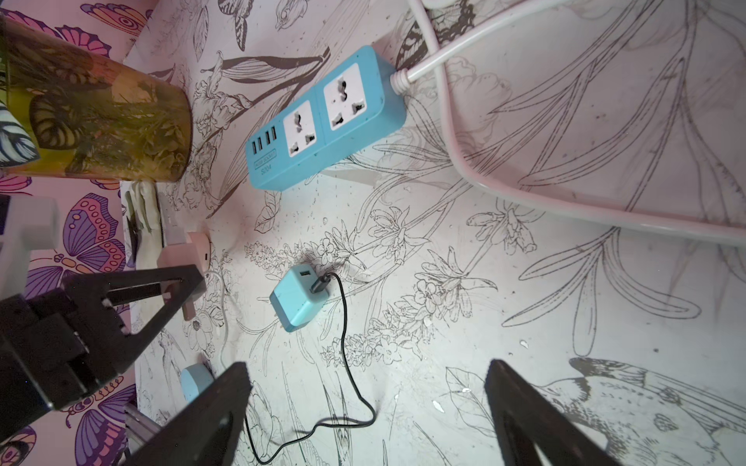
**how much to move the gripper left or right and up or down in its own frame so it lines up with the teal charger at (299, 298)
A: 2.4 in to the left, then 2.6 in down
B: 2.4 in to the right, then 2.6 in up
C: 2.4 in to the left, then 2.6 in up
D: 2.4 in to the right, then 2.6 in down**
A

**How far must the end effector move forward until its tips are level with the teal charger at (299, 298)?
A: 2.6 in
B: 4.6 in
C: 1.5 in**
B

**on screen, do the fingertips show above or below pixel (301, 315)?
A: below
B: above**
A

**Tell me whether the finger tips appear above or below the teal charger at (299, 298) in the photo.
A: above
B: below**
B

